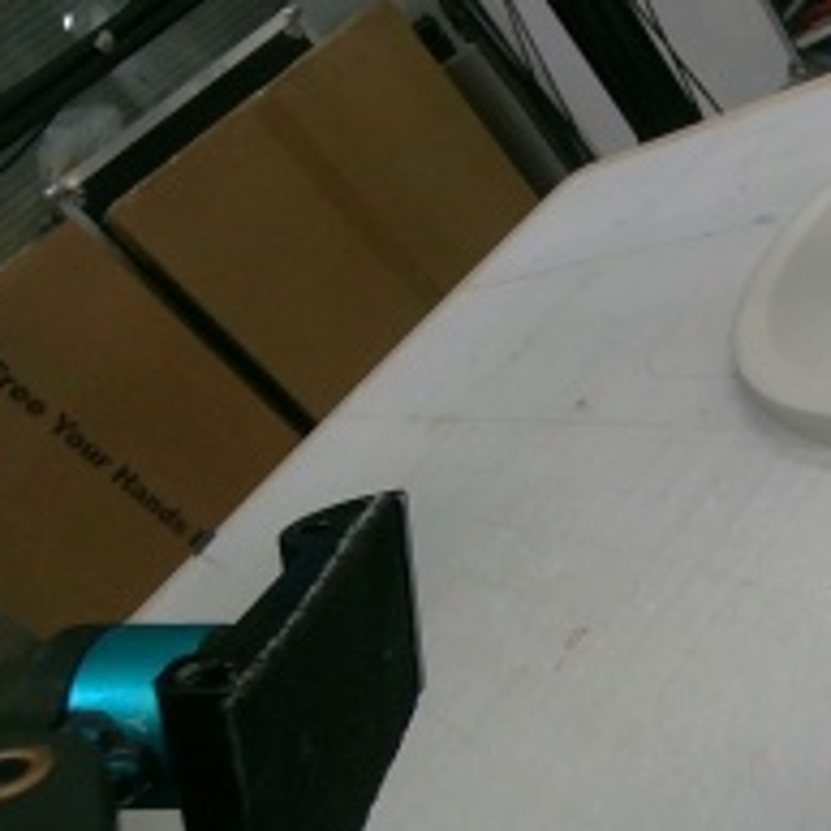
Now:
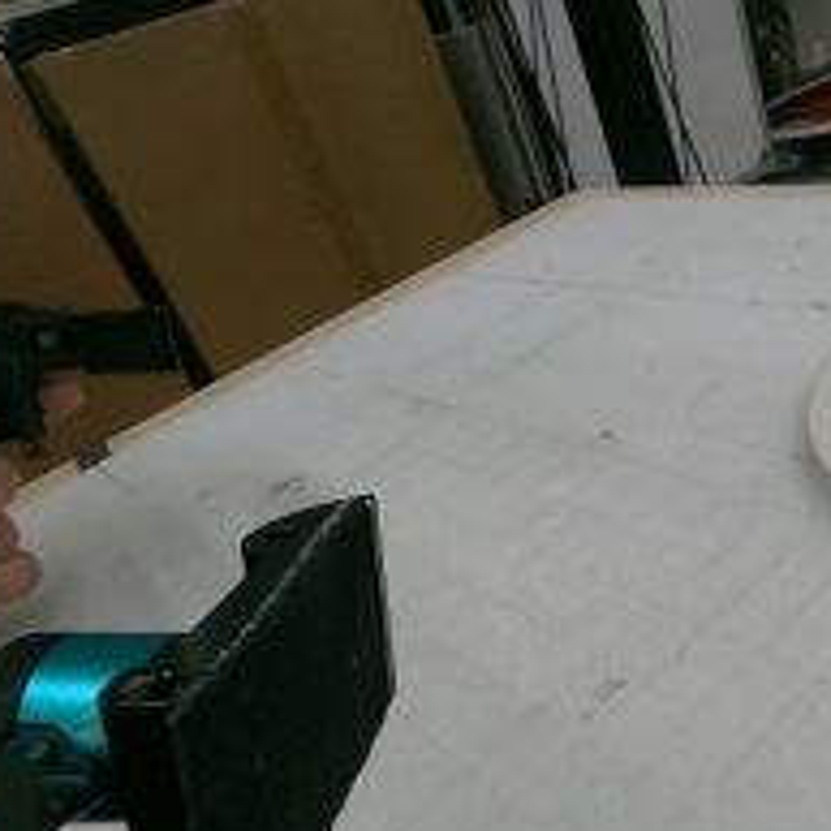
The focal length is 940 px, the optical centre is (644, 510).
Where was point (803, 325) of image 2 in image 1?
[747, 242]
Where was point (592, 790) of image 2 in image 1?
[560, 730]
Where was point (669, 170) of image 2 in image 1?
[685, 111]
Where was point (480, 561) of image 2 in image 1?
[480, 552]
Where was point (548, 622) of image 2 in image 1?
[532, 590]
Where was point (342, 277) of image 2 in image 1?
[422, 317]
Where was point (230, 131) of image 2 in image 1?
[286, 216]
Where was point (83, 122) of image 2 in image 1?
[162, 251]
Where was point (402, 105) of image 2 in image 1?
[430, 139]
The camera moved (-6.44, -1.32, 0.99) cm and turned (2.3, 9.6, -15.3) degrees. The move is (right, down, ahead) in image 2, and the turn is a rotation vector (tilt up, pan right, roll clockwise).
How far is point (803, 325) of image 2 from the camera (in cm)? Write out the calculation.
Same point in image 1: (747, 242)
Lens distortion: small
Corrected for the turn = (747, 242) rotated by (-2.3, -9.6, 15.3) degrees = (651, 300)
Disparity in x = 651 − 803 = -152 px
Pixels from centre = 651 − 644 = 7 px
Depth = (focal length × move right − pixels from centre × move ahead) ÷ disparity = (940 × (-6.44) − 7 × 0.99) ÷ (-152) = (-6053.6 − 6.93) ÷ (-152) = -6060.53 ÷ (-152) = 39.9 cm
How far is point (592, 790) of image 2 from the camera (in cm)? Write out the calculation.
Same point in image 1: (560, 730)
Lens distortion: small
Corrected for the turn = (560, 730) rotated by (-2.3, -9.6, 15.3) degrees = (334, 725)
Disparity in x = 334 − 592 = -258 px
Pixels from centre = 334 − 644 = -310 px
Depth = (focal length × move right − pixels from centre × move ahead) ÷ disparity = (940 × (-6.44) − (-310) × 0.99) ÷ (-258) = (-6053.6 − (-306.9)) ÷ (-258) = -5746.7 ÷ (-258) = 22.3 cm
